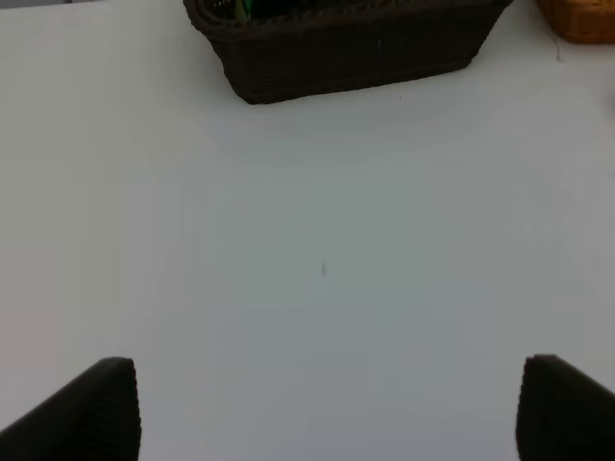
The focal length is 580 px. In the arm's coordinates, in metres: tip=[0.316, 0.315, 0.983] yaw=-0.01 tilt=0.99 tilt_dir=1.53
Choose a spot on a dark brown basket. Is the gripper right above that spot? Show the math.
Dark brown basket: pixel (356, 45)
Spot straight below the gripper: below the picture
Offset right in the picture ≈ 0.048 m
Offset up in the picture ≈ 0.377 m
Picture right, in the arm's axes = (cos(yaw), sin(yaw)) = (cos(-0.01), sin(-0.01)) = (1.000, -0.010)
Picture up, in the arm's axes = (-sin(yaw), cos(yaw)) = (0.010, 1.000)
Move = offset right × picture right + offset up × picture up = 0.048 × (1.000, -0.010) + 0.377 × (0.010, 1.000) = (0.052, 0.377) m
Goal = tip + move = (0.316, 0.315) + (0.052, 0.377) = (0.368, 0.692) m
Distance to move = √(0.052² + 0.377²) = 0.381 m
Lined up (within 0.02 m)? 0.381 ≥ 0.02, so no
